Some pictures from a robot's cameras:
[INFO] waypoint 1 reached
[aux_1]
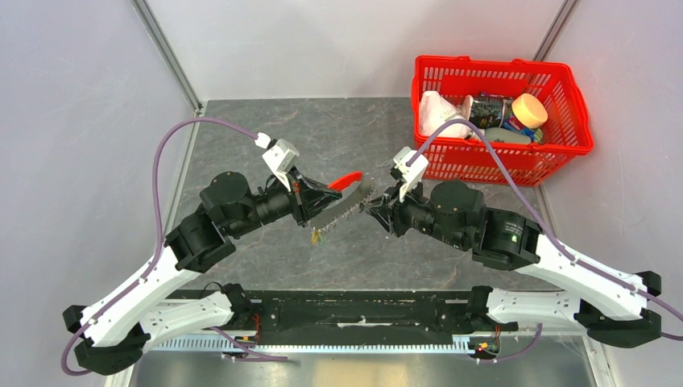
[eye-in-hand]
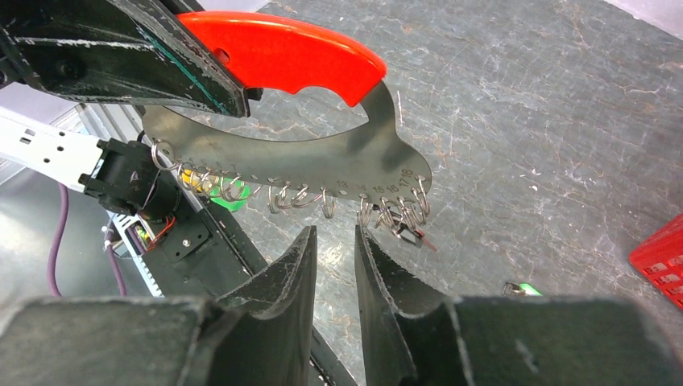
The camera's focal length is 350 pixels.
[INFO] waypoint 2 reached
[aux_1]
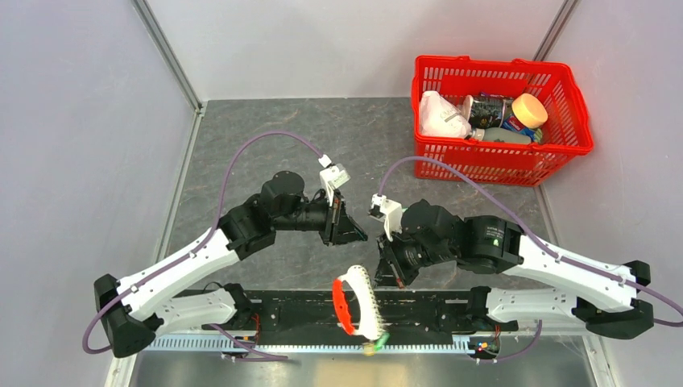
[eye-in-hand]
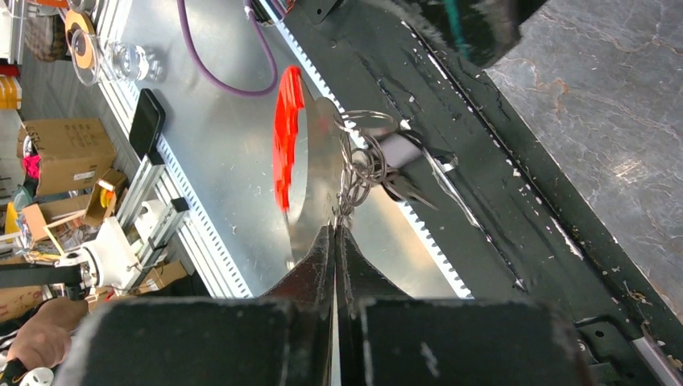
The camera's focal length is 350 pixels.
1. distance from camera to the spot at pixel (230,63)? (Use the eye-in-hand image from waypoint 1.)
12.4 centimeters
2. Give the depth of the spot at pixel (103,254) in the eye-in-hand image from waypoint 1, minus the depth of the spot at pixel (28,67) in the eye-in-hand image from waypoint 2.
-276.1 centimeters
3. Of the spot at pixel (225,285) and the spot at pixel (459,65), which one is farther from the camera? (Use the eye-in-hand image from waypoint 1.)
The spot at pixel (459,65)
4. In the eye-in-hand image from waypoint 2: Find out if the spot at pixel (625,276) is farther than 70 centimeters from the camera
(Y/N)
N
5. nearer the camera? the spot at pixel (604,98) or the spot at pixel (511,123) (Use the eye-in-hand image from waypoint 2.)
The spot at pixel (604,98)
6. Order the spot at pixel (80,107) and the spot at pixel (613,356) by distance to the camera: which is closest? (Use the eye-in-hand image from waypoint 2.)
The spot at pixel (613,356)
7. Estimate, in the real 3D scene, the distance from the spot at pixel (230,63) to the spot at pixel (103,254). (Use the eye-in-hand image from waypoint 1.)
54.3 centimeters
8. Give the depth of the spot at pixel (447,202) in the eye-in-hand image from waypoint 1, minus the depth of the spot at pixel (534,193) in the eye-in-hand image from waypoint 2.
16.9 centimeters
